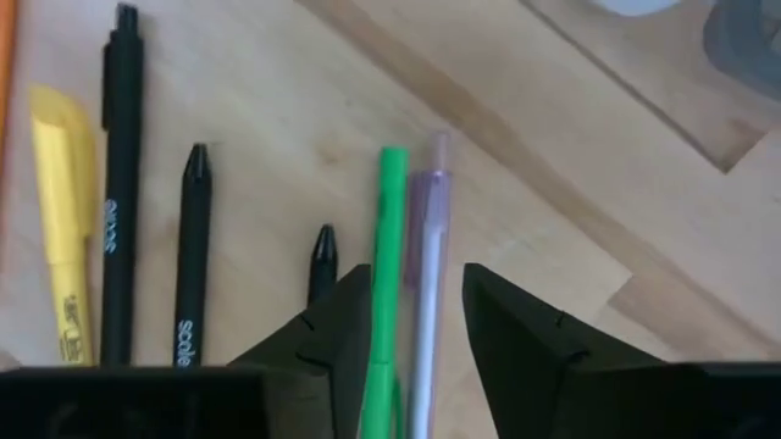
(1) After a left-right flip of the image, is the yellow pen at x=64, y=142 to the left or right of the dark pen at x=323, y=266?
Solution: right
(2) If you sort the yellow pen at x=64, y=142 and the dark pen at x=323, y=266 by x ascending, which is at index 0, the yellow pen at x=64, y=142 or the dark pen at x=323, y=266?
Solution: the yellow pen
